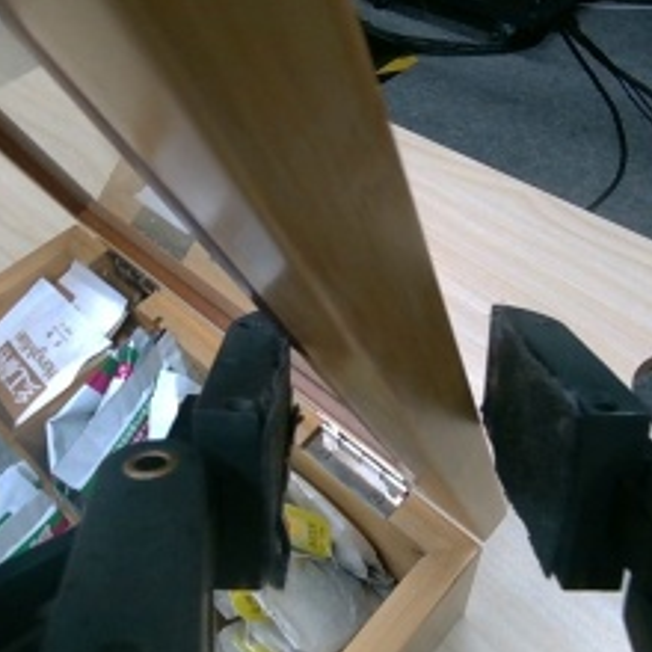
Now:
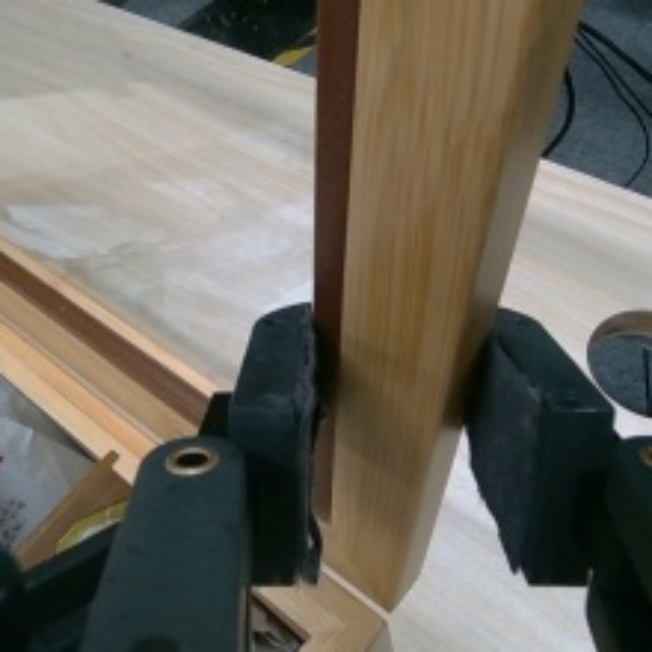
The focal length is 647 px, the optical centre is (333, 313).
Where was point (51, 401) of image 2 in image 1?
hidden
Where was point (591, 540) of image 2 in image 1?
on the gripper
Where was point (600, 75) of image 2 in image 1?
out of view
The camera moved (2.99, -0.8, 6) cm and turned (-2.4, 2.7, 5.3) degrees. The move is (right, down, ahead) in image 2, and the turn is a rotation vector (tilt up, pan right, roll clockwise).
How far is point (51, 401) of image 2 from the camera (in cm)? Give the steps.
In image 1: hidden, so can't triangulate
Depth ≈ 17.9 cm
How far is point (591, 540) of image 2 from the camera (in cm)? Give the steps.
In image 1: it moves with the camera, so can't triangulate
Depth ≈ 7.5 cm
